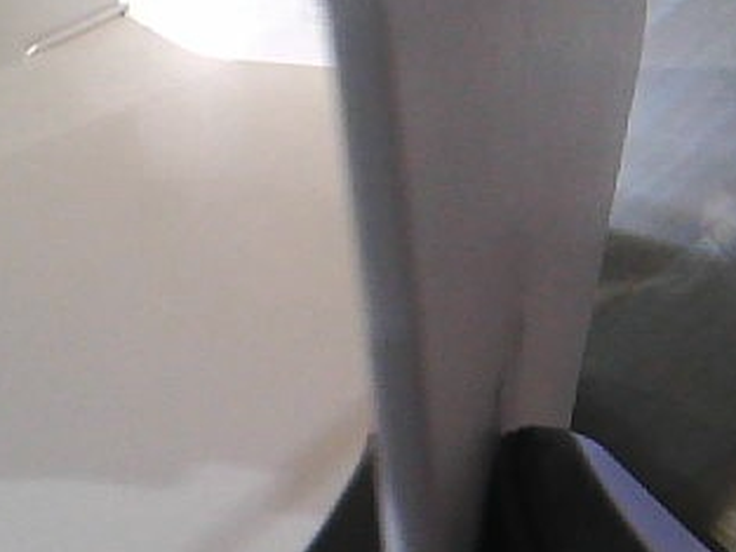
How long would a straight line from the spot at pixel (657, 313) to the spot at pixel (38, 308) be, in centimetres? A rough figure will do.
Measured in 3D, the distance from the spot at pixel (657, 313) to the spot at pixel (38, 308) is 45 centimetres.

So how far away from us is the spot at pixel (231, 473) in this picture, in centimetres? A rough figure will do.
Relative to the camera, the spot at pixel (231, 473) sits at a depth of 28 centimetres.

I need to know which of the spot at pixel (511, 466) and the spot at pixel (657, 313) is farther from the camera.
Of the pair the spot at pixel (511, 466) and the spot at pixel (657, 313), the one farther out is the spot at pixel (657, 313).

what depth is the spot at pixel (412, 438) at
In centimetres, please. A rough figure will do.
From where the picture was taken, the spot at pixel (412, 438) is about 9 centimetres away.

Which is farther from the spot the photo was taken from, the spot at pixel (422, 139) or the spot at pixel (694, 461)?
Of the spot at pixel (422, 139) and the spot at pixel (694, 461), the camera is farther from the spot at pixel (694, 461).

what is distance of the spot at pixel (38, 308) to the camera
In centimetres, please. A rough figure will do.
The depth of the spot at pixel (38, 308) is 35 centimetres.

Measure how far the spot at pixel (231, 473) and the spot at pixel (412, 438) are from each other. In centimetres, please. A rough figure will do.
The spot at pixel (412, 438) lies at a distance from the spot at pixel (231, 473) of about 19 centimetres.

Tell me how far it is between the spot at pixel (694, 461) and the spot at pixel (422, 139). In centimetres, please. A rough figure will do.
distance from the spot at pixel (694, 461) to the spot at pixel (422, 139) is roughly 69 centimetres

